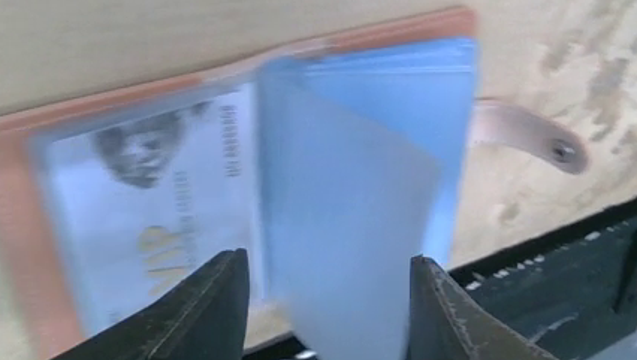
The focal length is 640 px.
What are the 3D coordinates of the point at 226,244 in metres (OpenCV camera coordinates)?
(-0.029, 0.021, 0.211)

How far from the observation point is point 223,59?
0.601ft

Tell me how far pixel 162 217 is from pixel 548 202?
0.667 ft

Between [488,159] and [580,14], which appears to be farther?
[488,159]

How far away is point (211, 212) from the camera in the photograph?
202 mm

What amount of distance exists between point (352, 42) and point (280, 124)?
35 mm

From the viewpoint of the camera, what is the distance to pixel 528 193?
302mm

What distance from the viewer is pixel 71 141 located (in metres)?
0.167

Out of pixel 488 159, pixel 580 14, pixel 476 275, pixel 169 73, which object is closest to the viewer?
pixel 169 73

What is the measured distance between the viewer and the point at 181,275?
210 millimetres

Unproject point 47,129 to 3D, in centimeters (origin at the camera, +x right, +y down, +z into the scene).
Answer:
(-6.9, -1.3, 16.8)

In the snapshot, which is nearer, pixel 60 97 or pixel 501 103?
pixel 60 97

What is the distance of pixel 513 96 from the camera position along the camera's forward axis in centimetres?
25.8

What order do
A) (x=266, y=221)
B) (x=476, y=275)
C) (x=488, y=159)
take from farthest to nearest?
(x=476, y=275) > (x=488, y=159) > (x=266, y=221)

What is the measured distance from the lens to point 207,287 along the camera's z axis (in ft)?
0.384

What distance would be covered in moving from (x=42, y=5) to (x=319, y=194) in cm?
9.1

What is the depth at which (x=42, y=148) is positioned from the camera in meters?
0.168

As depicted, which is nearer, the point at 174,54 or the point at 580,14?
the point at 174,54

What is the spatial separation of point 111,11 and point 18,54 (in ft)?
0.078

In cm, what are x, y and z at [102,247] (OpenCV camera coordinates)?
(-6.2, 1.9, 19.0)

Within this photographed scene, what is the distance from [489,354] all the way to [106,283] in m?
0.141

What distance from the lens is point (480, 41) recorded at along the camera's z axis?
0.231m

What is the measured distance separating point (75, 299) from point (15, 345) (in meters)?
0.023
